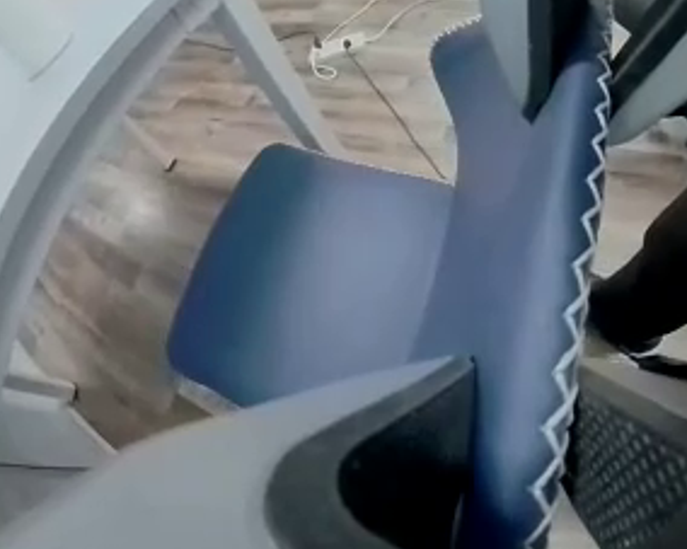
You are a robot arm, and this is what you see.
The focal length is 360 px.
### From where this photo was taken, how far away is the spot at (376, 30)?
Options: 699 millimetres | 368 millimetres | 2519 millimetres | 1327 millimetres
1327 millimetres

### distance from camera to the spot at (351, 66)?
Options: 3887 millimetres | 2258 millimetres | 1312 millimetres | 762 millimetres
1312 millimetres

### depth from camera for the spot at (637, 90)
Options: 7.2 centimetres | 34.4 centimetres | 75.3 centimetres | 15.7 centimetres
7.2 centimetres

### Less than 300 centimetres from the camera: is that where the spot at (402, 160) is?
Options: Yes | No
Yes

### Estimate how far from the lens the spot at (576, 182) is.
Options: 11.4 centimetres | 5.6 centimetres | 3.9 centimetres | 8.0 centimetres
8.0 centimetres

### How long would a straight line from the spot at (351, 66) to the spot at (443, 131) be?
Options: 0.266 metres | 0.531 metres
0.531 metres

